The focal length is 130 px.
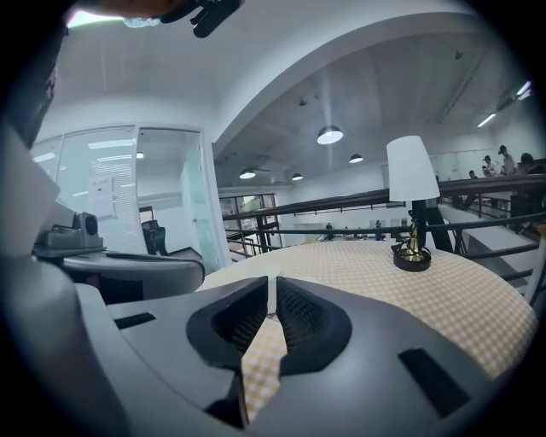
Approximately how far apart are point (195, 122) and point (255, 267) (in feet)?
6.979

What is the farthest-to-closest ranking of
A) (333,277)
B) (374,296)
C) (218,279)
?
(218,279), (333,277), (374,296)

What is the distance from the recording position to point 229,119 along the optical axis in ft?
4.384

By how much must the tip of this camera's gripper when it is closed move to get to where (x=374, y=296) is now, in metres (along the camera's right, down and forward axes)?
(0.245, 0.140, 0.126)

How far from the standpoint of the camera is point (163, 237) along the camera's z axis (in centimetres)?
177.4

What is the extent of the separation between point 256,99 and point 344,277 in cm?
159.4

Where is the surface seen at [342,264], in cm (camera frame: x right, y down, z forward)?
(25.2, 17.9, 42.9)

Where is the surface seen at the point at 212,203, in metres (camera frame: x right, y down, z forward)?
(-0.862, -0.174, 1.698)

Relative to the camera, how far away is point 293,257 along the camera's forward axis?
0.588 metres

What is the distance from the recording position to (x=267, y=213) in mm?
1261

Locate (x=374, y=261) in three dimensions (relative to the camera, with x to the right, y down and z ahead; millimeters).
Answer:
(357, 163, 377)

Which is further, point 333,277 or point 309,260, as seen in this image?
point 309,260

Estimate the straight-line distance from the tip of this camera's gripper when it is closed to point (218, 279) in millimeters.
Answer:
468

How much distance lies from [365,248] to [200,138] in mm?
2210

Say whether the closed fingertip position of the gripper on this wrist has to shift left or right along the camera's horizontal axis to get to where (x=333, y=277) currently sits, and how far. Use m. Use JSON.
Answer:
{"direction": "right", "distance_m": 0.190}

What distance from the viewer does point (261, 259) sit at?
0.624 meters

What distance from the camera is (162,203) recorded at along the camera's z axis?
322.9 cm

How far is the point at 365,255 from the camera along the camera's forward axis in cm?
43.9

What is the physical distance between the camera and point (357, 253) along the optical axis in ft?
1.557

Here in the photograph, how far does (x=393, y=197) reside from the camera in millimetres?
292

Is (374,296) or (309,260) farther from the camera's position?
(309,260)

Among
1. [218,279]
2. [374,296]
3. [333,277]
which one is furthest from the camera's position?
[218,279]

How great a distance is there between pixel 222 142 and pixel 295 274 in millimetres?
2012

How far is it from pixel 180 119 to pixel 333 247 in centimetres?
233.2

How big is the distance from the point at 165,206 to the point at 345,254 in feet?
15.269
